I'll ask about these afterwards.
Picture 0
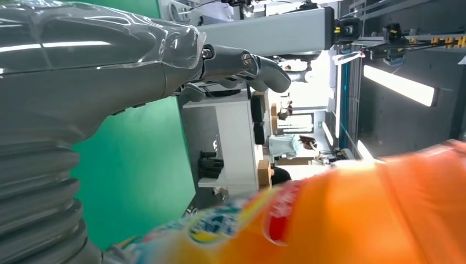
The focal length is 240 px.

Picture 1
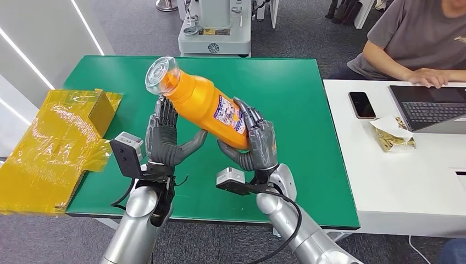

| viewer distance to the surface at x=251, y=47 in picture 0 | 4.5 ft |
